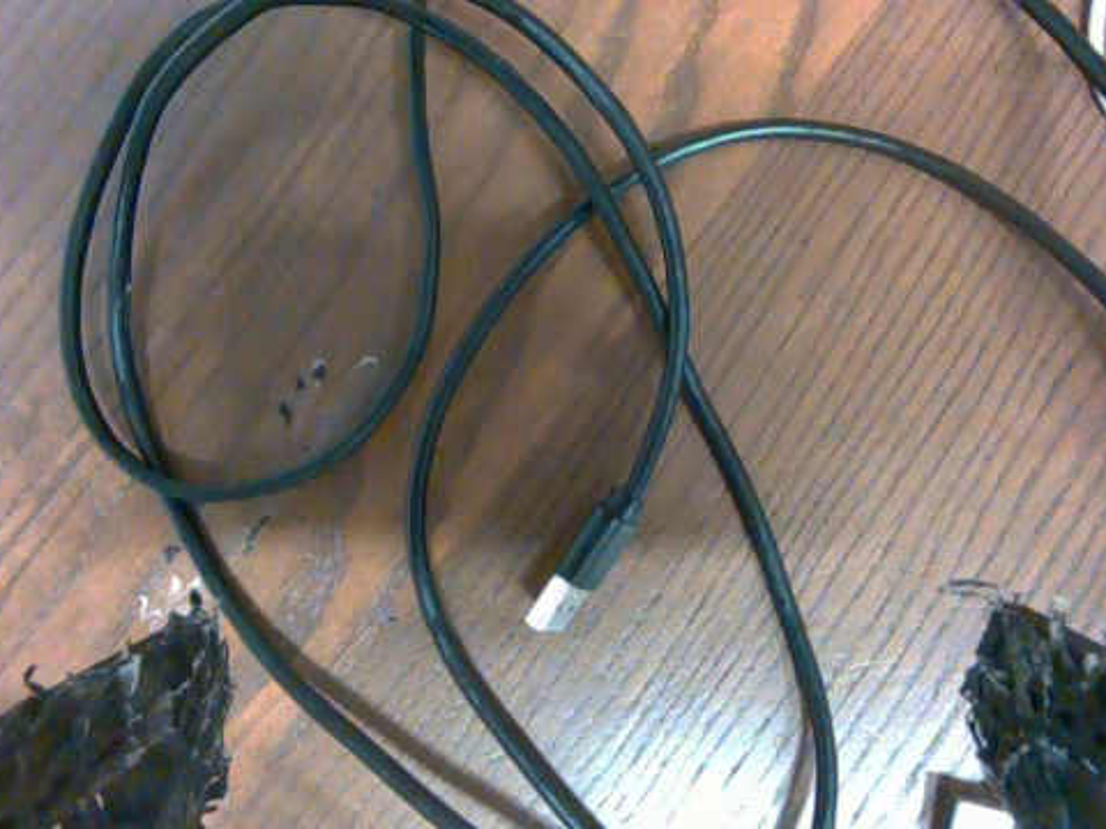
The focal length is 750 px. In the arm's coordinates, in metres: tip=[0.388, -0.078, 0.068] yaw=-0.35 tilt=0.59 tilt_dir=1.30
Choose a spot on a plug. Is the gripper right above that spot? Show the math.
Plug: pixel (609, 528)
Where the gripper would land: (604, 618)
Offset right in the picture ≈ 0.002 m
Offset up in the picture ≈ 0.021 m
Picture right, in the arm's axes = (cos(yaw), sin(yaw)) = (cos(-0.35), sin(-0.35)) = (0.939, -0.343)
Picture up, in the arm's axes = (-sin(yaw), cos(yaw)) = (0.343, 0.939)
Move = offset right × picture right + offset up × picture up = 0.002 × (0.939, -0.343) + 0.021 × (0.343, 0.939) = (0.009, 0.019) m
Goal = tip + move = (0.388, -0.078) + (0.009, 0.019) = (0.397, -0.059) m
Length of the move = √(0.009² + 0.019²) = 0.021 m
Lined up (within 0.02 m)? 0.021 ≥ 0.02, so no
